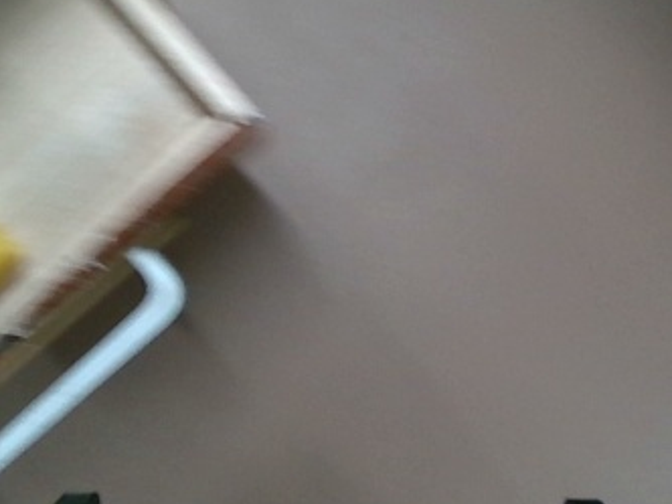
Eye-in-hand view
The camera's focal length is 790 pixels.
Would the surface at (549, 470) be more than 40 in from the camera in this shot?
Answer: No.
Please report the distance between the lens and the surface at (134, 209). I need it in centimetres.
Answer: Roughly 34.3 cm.
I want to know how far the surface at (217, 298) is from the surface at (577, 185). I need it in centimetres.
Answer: I'd say 25.7 cm.
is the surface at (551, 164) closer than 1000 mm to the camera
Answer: Yes.
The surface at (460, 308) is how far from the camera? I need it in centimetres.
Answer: Around 53.0 cm.
